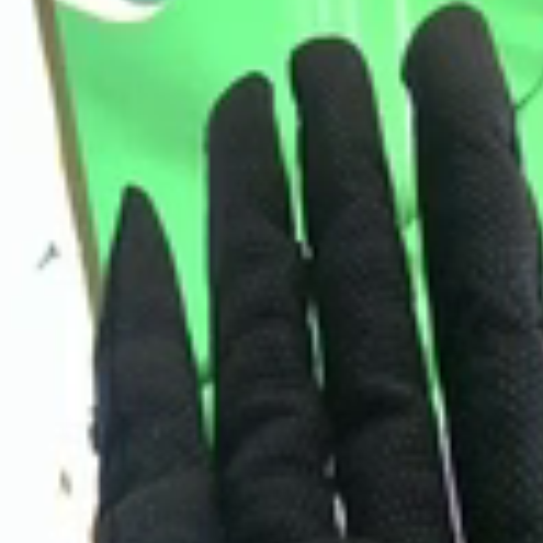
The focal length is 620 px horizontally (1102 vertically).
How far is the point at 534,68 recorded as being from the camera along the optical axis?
136.5 cm

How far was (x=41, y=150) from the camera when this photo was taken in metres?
0.43

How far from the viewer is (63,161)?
475 millimetres

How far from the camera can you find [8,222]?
363mm

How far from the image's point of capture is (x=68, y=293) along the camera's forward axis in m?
0.45

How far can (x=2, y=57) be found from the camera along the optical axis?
39.1 centimetres

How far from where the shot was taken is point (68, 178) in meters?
0.48
